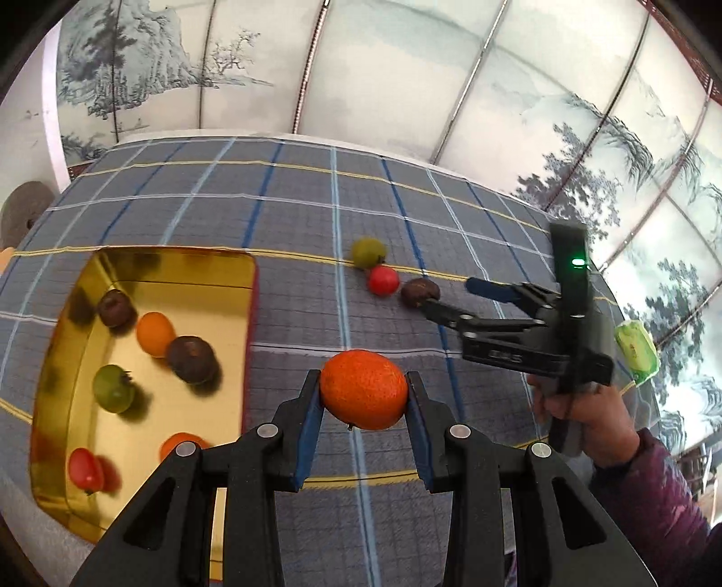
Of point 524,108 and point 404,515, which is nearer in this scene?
point 404,515

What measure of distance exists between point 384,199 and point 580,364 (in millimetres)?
353

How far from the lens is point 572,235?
134mm

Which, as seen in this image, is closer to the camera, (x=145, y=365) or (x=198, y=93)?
(x=145, y=365)

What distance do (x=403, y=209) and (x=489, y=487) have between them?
40.3 cm

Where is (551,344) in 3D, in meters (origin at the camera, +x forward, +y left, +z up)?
(0.156, -0.129, -0.027)

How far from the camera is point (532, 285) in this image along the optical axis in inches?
10.04

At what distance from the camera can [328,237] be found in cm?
32.0

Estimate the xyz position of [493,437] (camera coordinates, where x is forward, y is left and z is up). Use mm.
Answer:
(218, -123, -124)

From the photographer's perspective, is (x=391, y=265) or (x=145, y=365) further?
(x=391, y=265)

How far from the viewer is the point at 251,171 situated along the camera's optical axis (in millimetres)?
372

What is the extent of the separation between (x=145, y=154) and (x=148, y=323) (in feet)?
1.435

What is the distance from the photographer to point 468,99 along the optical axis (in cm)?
66.5

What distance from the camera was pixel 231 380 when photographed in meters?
0.194

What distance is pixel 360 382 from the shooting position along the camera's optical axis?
0.333ft

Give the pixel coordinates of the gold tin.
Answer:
[67,344]

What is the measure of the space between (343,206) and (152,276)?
0.857 feet

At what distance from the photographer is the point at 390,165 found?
1.658 ft
